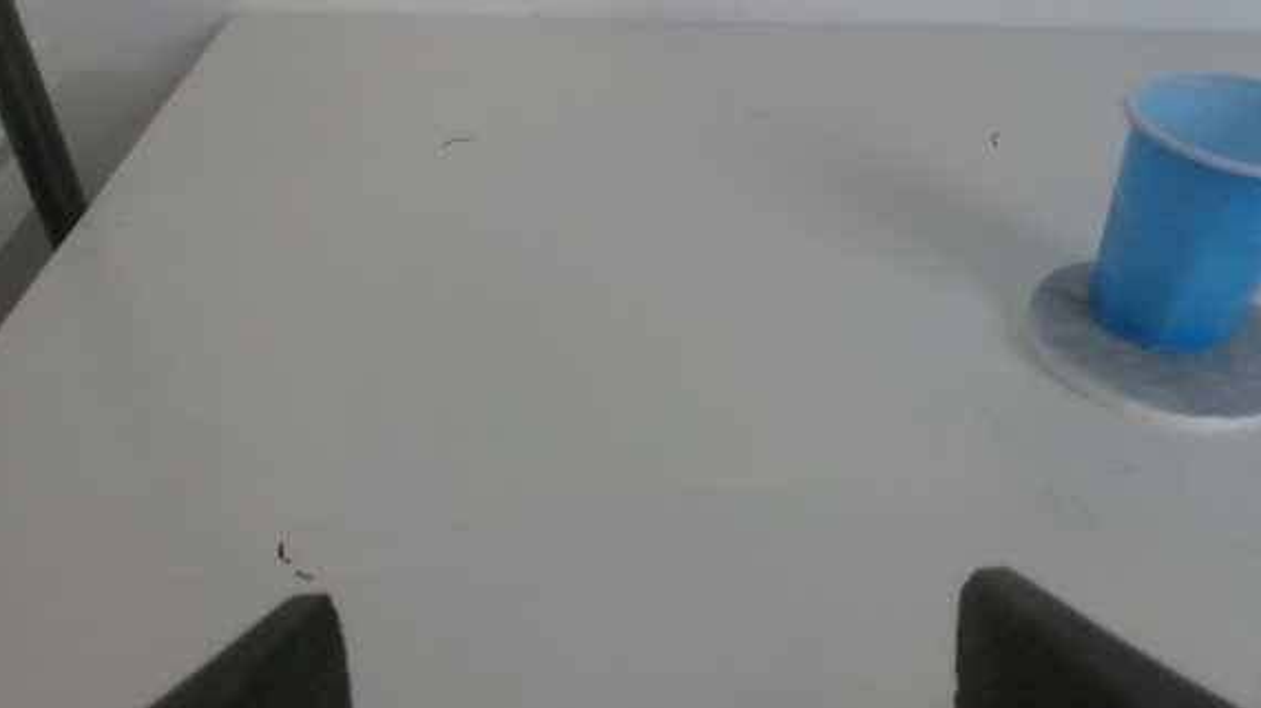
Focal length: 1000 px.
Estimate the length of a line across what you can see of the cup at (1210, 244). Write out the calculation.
True size ≈ 9.1 cm
Opposite edges: (1191, 353), (1241, 78)
Size in the image = √((1241 − 1191)² + (353 − 78)²) = 280 px
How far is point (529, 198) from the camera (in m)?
0.422
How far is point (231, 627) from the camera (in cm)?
25.9
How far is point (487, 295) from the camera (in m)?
0.370
